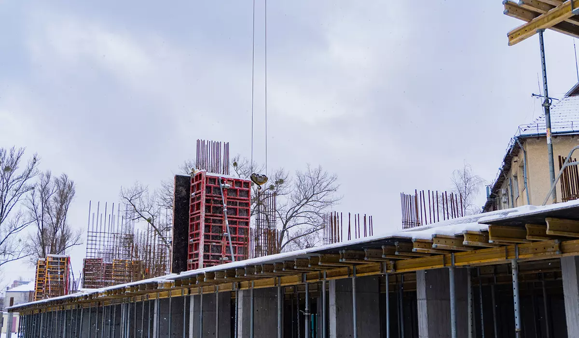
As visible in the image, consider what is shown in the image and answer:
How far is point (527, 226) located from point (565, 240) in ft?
2.26

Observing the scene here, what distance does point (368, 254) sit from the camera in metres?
10.1

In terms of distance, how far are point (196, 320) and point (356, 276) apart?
26.6 ft

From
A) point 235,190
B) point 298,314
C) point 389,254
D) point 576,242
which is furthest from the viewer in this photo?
point 235,190

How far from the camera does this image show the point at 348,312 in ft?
42.3

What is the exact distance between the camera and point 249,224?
25.8 m

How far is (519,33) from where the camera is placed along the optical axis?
29.8 ft

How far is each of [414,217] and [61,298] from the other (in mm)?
16989

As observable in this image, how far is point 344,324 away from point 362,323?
1.49 ft

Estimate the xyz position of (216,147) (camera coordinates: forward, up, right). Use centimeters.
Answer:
(2783, 100, -334)

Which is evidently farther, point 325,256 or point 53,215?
point 53,215

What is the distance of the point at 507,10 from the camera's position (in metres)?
8.95

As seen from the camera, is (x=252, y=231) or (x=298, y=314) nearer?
(x=298, y=314)

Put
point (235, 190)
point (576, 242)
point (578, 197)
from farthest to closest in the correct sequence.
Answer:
point (235, 190) → point (578, 197) → point (576, 242)

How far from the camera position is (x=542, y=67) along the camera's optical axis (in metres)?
11.3

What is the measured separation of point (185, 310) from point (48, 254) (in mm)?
34515

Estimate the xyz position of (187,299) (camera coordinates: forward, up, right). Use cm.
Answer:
(2123, -453, -356)

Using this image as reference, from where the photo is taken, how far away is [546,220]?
22.7 feet

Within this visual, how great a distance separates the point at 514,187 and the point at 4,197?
119ft

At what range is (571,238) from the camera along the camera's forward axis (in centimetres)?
763

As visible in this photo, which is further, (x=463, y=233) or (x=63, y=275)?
(x=63, y=275)

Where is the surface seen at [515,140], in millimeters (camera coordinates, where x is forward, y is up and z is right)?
(23781, 1102, 8825)

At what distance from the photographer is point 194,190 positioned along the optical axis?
998 inches
